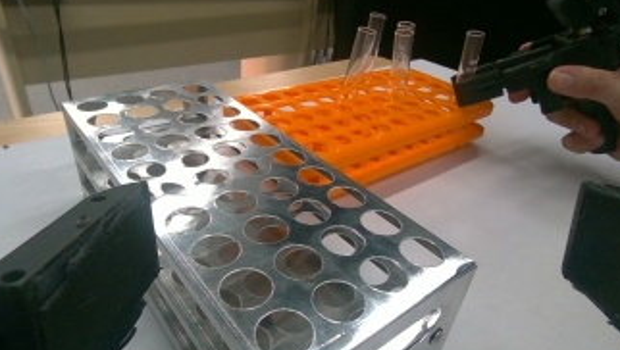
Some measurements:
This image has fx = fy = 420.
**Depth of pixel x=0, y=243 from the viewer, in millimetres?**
Looks like 260 millimetres.

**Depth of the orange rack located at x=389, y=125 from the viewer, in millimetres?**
Looks like 344 millimetres.

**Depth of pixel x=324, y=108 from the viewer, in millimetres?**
Looks like 364 millimetres.

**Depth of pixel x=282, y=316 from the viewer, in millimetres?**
Looks like 137 millimetres.

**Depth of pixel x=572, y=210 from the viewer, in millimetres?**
Looks like 347 millimetres.

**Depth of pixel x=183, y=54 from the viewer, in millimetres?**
Looks like 1664 millimetres.

